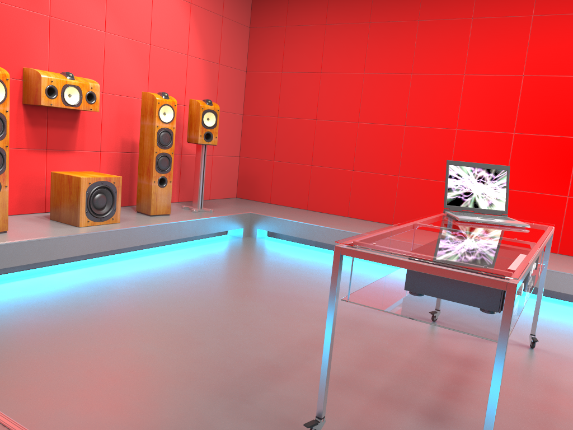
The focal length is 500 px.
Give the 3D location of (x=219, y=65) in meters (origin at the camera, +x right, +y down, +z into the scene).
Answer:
(-0.74, -1.63, 5.43)

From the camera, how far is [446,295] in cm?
175

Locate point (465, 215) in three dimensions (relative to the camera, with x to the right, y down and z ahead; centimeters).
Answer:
(90, 0, 249)

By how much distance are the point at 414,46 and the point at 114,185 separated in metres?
3.09

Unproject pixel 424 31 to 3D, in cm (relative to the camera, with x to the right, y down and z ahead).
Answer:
(132, -176, 474)

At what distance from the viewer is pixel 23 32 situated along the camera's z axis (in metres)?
3.58

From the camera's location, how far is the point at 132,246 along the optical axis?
12.3ft

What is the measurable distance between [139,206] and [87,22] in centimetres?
155

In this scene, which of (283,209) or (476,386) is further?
(283,209)

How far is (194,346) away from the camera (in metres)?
2.35

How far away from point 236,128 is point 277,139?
54 cm

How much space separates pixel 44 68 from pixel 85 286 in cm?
181

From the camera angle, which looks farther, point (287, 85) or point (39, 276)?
point (287, 85)

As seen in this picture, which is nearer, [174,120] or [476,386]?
[476,386]

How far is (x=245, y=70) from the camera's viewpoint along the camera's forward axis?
5840 millimetres

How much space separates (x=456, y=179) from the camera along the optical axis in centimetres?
265

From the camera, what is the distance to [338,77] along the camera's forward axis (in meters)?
5.24

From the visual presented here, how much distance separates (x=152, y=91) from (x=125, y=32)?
57cm

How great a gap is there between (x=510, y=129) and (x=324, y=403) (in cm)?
359

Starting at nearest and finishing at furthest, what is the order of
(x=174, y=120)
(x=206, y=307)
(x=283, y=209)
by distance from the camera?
(x=206, y=307) < (x=174, y=120) < (x=283, y=209)

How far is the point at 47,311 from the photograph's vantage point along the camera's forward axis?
103 inches

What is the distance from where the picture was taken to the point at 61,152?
3.99 m

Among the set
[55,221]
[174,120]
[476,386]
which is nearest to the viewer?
[476,386]
